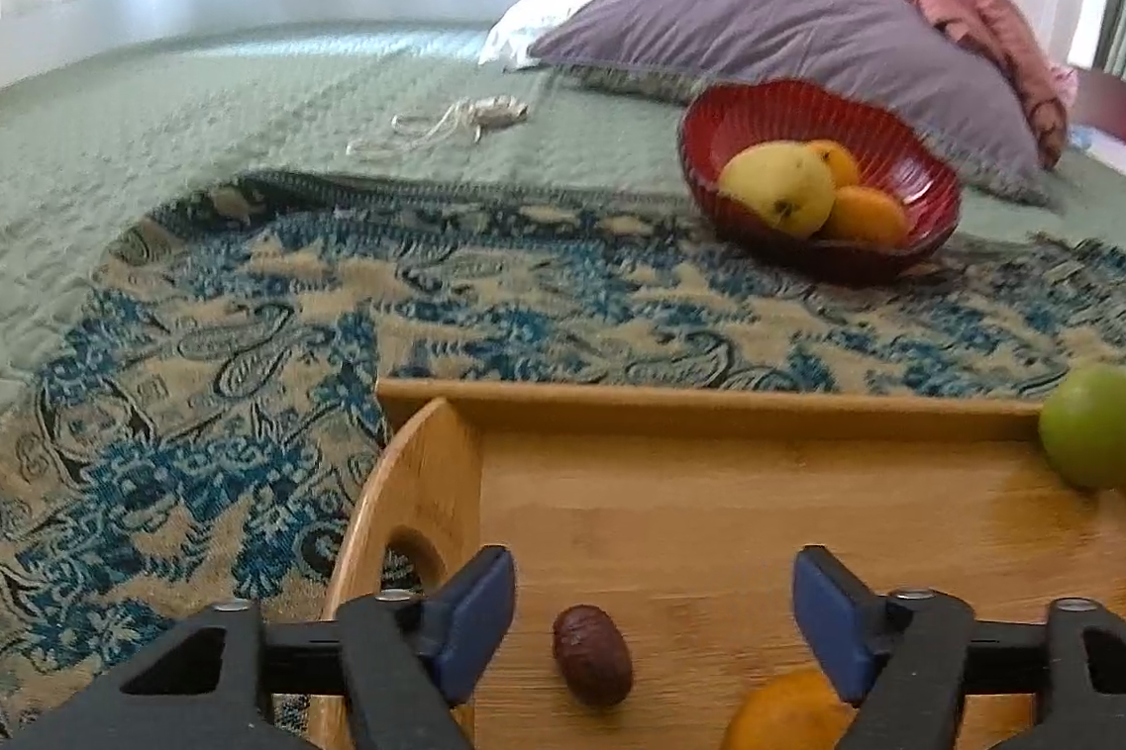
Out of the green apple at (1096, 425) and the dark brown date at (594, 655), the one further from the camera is the green apple.
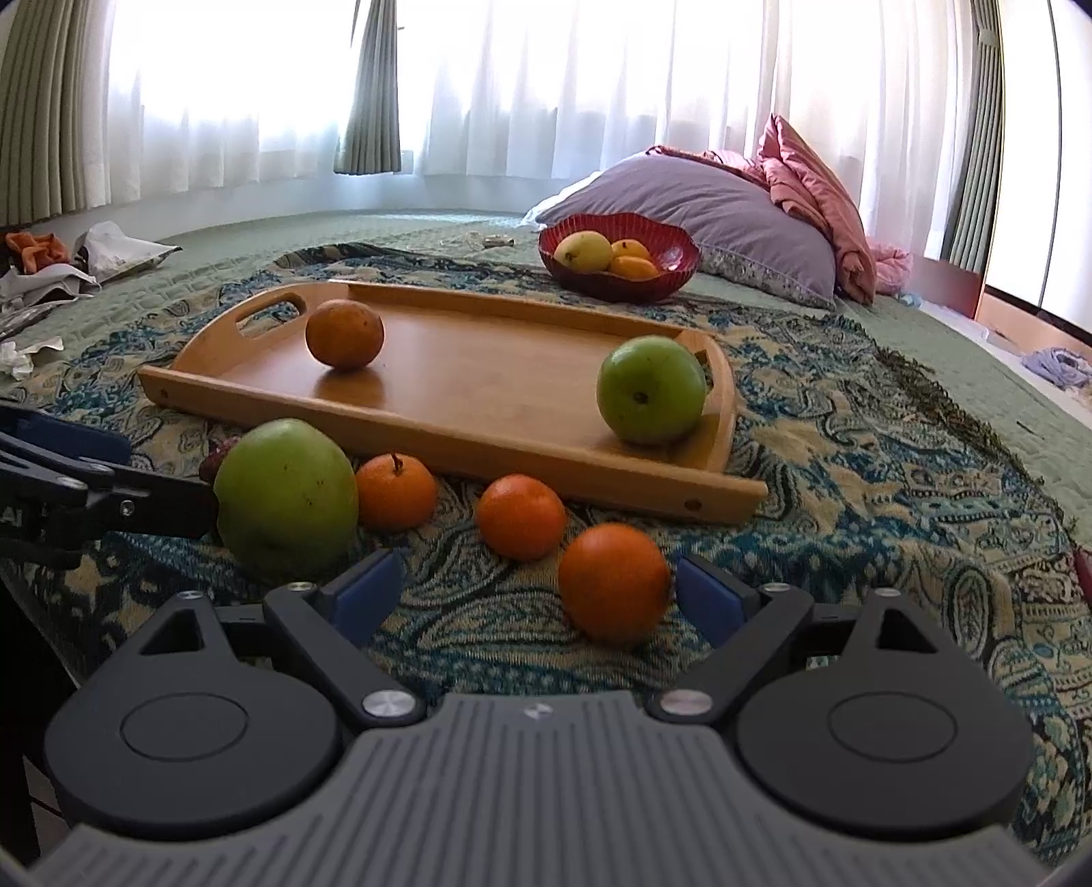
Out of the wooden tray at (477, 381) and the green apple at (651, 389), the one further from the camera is the wooden tray.
